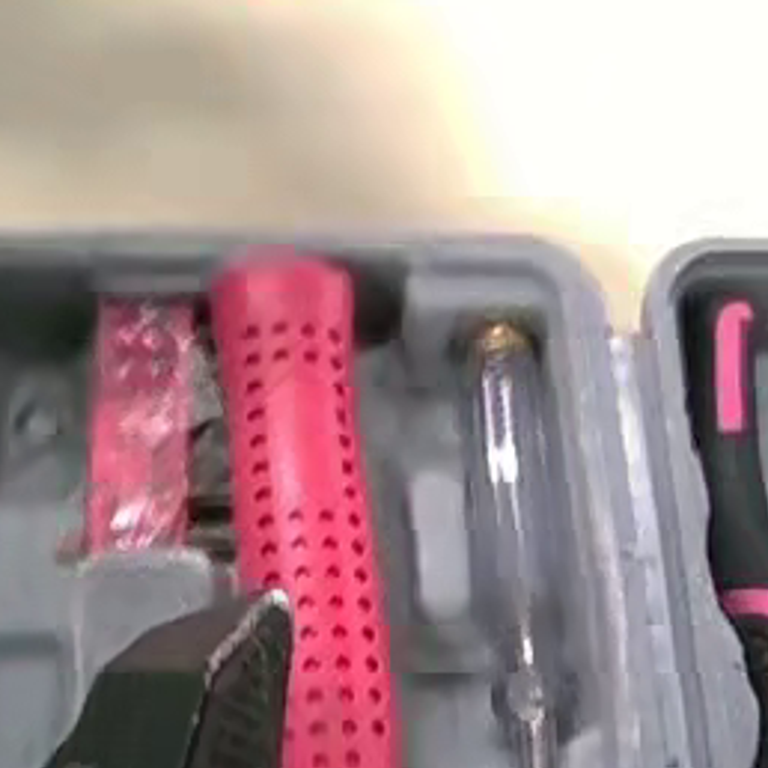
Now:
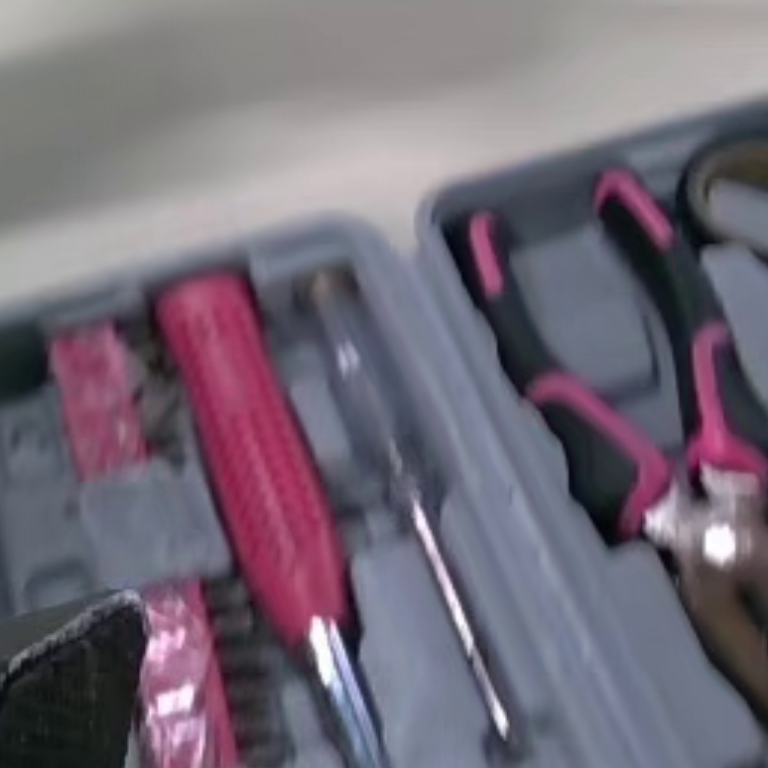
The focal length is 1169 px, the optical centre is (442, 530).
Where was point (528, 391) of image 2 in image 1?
[730, 601]
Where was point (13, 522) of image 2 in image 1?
out of view
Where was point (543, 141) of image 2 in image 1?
out of view
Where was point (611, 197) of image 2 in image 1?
out of view
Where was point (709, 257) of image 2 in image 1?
out of view
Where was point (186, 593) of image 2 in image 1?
out of view
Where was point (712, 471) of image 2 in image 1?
out of view
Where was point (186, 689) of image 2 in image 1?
out of view
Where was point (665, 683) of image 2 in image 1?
out of view
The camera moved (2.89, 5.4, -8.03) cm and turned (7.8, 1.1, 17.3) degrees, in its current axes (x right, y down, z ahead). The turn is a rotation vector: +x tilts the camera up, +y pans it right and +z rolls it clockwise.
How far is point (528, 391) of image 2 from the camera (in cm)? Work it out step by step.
Match in image 1: (730, 601)
Lens distortion: small
Corrected for the turn = (730, 601) rotated by (-7.8, -1.1, -17.3) degrees = (742, 673)
Parallax in y = 673 - 391 = 282 px
Pixels from centre = 673 - 530 = 143 px
Depth = (focal length × move down - pixels from centre × move ahead) / parallax = (1169 × 5.4 - 143 × (-8.03)) / 282 = (6312.6 - (-1148.29)) / 282 = 7460.89 / 282 = 26.5 cm
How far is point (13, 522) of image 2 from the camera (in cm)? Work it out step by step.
Match in image 1: out of view, so can't triangulate
Depth ≈ 26.8 cm
